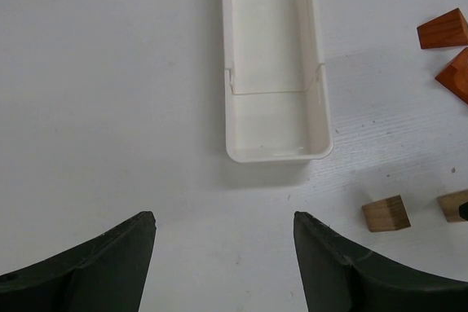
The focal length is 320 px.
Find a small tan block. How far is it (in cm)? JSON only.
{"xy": [386, 215], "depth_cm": 28.5}
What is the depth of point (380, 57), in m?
0.369
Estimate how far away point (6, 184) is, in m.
0.357
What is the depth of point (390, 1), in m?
0.381
